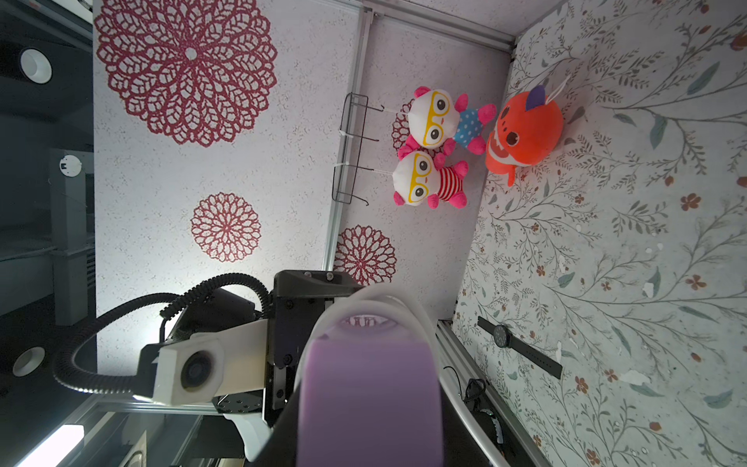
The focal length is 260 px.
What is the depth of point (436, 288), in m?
0.792
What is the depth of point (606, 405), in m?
0.330
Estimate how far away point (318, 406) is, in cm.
6.5
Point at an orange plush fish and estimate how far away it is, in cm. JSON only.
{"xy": [525, 137], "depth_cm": 42.9}
